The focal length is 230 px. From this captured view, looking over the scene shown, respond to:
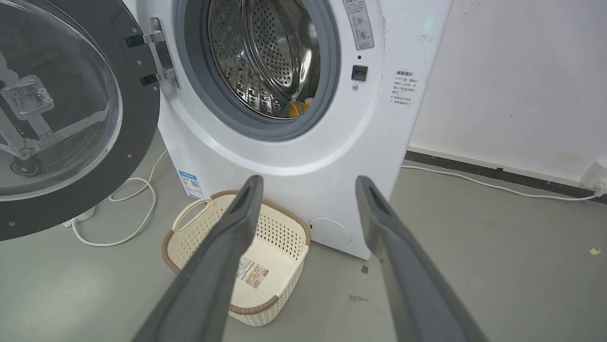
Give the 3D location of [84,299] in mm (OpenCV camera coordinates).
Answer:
(-542, 327, 552)

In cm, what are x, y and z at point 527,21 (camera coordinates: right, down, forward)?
(62.7, -41.0, 60.1)

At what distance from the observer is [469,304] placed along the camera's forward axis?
21.17 inches

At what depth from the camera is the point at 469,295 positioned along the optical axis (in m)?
0.555

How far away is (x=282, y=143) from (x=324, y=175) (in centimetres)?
11.5

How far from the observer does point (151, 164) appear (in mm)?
989

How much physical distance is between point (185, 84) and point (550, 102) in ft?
3.431

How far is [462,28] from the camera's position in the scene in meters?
0.674

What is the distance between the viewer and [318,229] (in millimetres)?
602

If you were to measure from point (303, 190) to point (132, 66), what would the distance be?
424 mm

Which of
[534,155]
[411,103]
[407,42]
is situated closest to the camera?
[407,42]

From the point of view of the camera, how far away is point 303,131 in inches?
18.28

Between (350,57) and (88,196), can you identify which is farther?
(88,196)

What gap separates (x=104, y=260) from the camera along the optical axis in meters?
0.637

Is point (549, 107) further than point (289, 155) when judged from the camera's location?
Yes

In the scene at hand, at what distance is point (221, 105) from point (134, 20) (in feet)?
0.713

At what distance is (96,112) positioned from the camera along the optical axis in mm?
413

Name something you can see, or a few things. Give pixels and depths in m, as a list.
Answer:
- machine [293, 156]: 0.513 m
- door [57, 118]: 0.370 m
